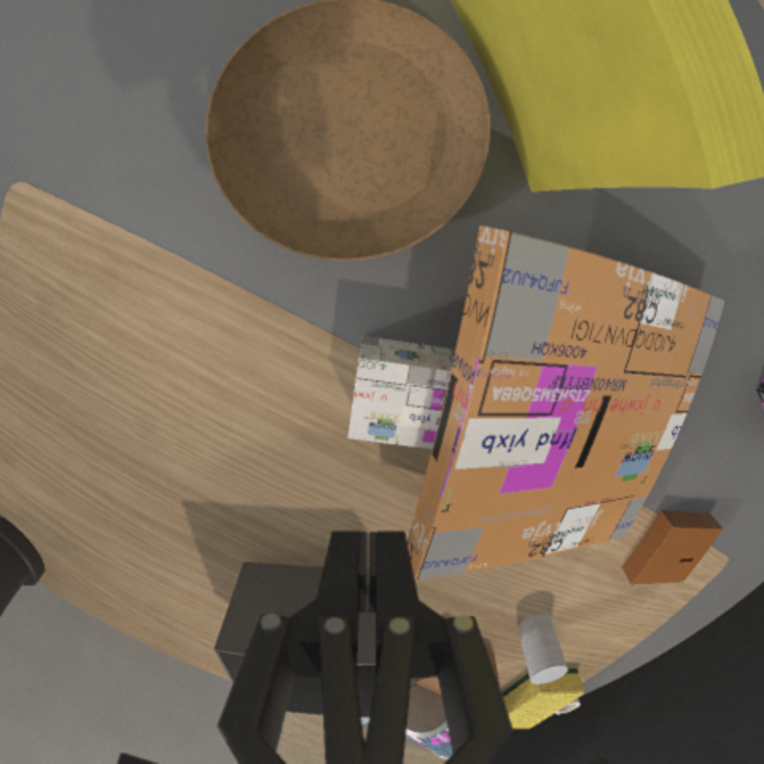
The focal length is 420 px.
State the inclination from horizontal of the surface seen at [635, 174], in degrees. 90°
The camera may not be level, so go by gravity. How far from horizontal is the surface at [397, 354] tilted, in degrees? 90°
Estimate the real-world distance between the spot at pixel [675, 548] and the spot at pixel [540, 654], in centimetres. 13.6 cm
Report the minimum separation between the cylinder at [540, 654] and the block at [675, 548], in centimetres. 7.5 cm
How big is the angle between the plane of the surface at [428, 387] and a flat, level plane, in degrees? 0°
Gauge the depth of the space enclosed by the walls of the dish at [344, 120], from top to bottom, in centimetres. 1.8 cm
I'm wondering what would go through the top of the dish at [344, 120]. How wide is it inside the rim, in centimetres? 12.0 cm
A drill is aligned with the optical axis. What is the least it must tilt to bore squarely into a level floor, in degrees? 23°
